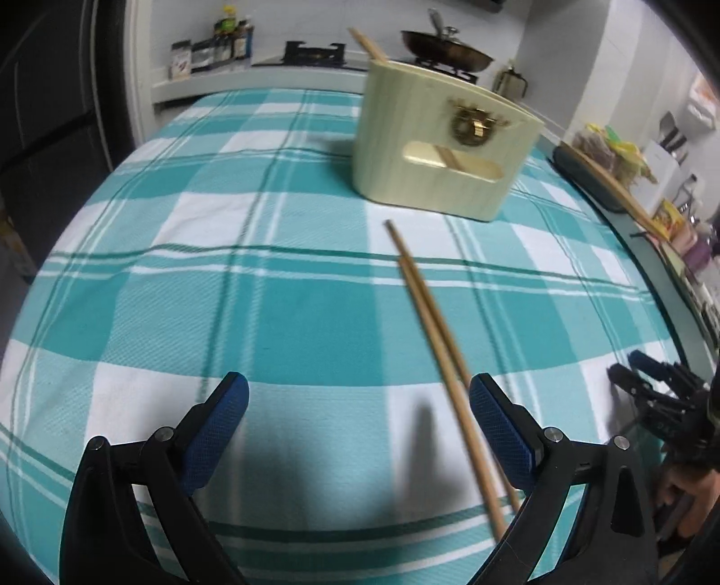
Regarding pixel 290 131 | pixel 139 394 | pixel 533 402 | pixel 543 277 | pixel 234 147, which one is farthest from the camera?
pixel 290 131

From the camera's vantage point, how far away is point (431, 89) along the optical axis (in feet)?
0.509

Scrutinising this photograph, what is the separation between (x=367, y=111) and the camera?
0.193 metres

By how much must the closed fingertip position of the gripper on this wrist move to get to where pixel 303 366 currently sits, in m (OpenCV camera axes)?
(-0.028, 0.001, 0.011)

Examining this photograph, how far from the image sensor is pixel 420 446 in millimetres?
124

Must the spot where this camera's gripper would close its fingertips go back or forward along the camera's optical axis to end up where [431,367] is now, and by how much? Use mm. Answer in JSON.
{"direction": "forward", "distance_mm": 22}

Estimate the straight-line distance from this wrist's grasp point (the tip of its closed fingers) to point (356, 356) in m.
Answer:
0.020

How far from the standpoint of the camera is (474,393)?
0.107 meters

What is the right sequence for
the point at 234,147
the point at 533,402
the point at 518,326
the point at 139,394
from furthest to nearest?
the point at 234,147
the point at 518,326
the point at 533,402
the point at 139,394

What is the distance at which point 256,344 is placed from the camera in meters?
0.144

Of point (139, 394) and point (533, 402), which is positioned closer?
point (139, 394)

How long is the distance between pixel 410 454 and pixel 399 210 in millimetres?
198

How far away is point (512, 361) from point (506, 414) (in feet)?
0.324

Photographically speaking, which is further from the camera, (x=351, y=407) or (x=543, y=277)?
(x=543, y=277)

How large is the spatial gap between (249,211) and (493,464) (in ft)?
0.814

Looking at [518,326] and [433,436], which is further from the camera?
[518,326]

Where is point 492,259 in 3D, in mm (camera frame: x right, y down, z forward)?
(120, -34, 224)

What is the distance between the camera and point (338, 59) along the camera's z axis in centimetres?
58.9

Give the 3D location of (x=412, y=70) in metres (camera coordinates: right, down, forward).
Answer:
(0.061, -0.252, 0.227)

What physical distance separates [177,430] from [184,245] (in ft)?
0.509

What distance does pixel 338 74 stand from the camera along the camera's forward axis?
1.530ft

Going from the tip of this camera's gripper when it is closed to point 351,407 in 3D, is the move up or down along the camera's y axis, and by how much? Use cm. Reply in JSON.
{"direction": "down", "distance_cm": 2.0}

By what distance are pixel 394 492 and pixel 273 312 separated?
0.390 feet

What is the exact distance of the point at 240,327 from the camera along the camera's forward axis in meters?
0.148

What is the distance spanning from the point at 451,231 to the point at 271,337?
17.8cm

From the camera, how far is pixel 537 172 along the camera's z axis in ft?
1.444

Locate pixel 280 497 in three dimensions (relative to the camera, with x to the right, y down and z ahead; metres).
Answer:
(-0.035, 0.090, 0.099)
